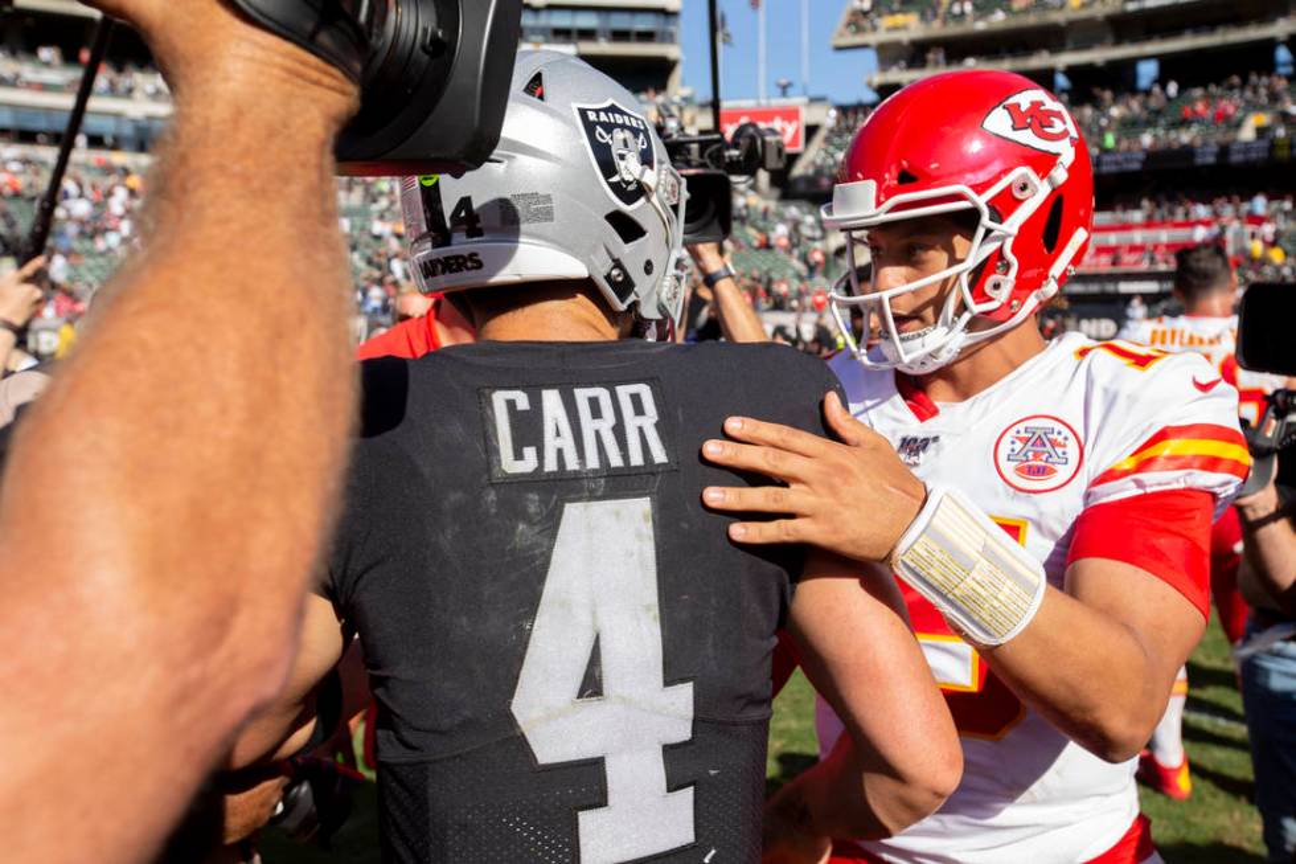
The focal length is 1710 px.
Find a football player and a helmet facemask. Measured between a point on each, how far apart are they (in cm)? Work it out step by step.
Football player: at (1007, 474), depth ≈ 172.0 cm
Helmet facemask: at (963, 271), depth ≈ 175.6 cm
Difference across the image ≈ 21.0 cm
Depth difference = 175.6 − 172.0 = 3.6 cm
Straight-line distance = √(difference across the image² + depth difference²) = √(21.0² + 3.6²) = 21.3 cm
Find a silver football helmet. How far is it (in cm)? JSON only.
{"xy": [560, 199], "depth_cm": 146.4}
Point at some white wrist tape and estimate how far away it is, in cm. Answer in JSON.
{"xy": [970, 568], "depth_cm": 143.7}
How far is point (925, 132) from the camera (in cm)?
179.0
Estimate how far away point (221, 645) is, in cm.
99.2
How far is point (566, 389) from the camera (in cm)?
132.9
